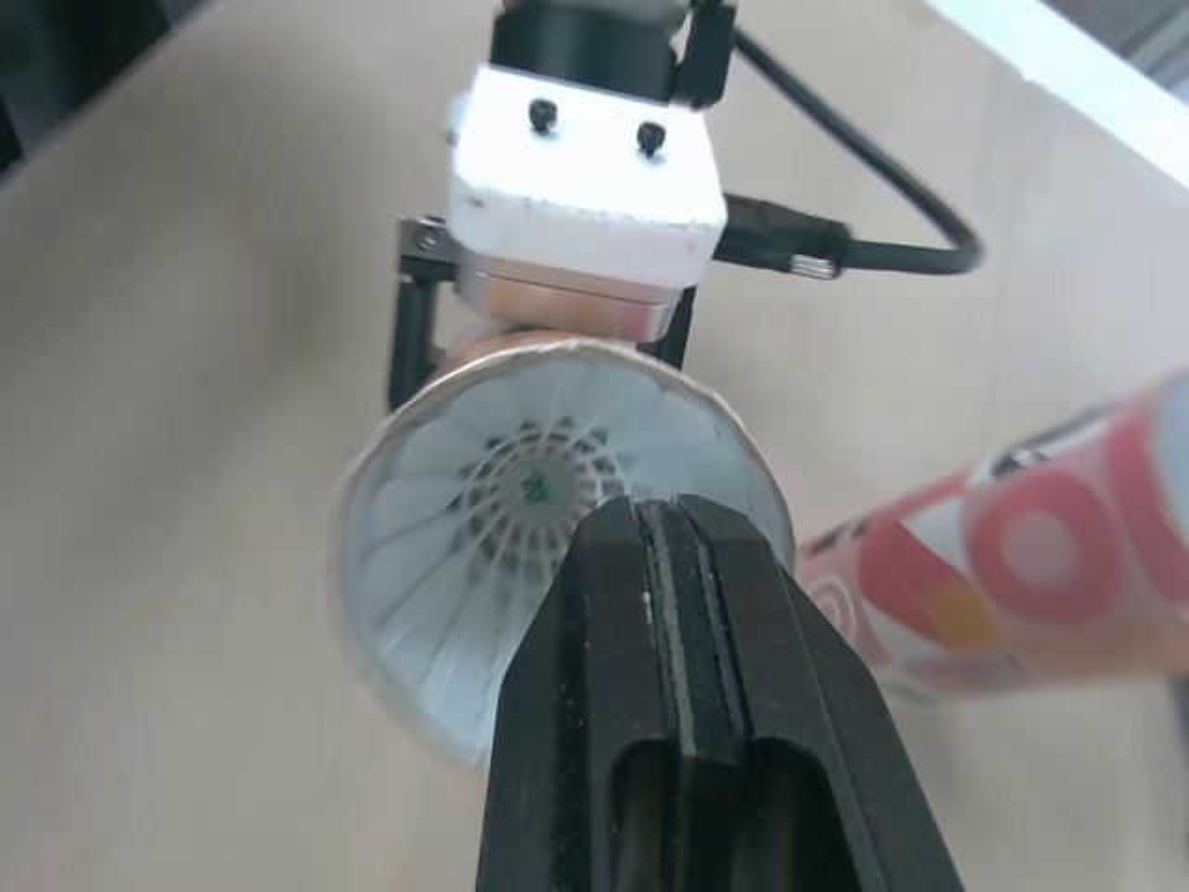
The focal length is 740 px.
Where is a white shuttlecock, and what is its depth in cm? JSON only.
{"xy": [472, 487], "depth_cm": 12.9}
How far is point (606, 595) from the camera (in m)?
0.07
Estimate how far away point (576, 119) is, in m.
0.13
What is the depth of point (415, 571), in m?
0.12
